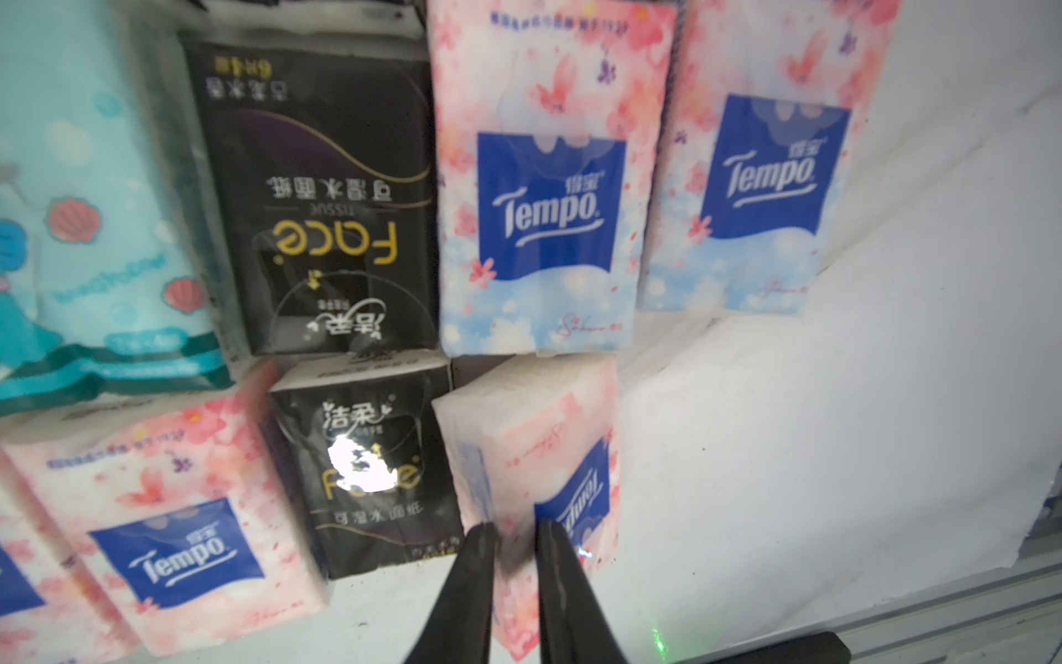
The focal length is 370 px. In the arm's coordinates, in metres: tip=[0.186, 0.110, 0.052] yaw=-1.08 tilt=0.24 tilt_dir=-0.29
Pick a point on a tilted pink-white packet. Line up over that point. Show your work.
Tilted pink-white packet: at (535, 436)
Spot straight below the gripper: (520, 545)
Error right in the picture ≈ 0.004 m
Error up in the picture ≈ 0.029 m
Picture right, in the arm's axes = (cos(yaw), sin(yaw)) = (cos(-1.08), sin(-1.08)) = (0.471, -0.882)
Picture up, in the arm's axes = (-sin(yaw), cos(yaw)) = (0.882, 0.471)
Move = error right × picture right + error up × picture up = 0.004 × (0.471, -0.882) + 0.029 × (0.882, 0.471) = (0.027, 0.010) m
Goal = tip + move = (0.186, 0.110) + (0.027, 0.010) = (0.213, 0.120) m
Length of the move = √(0.027² + 0.010²) = 0.029 m
Already lined up (within 0.02 m)? 0.029 ≥ 0.02, so no
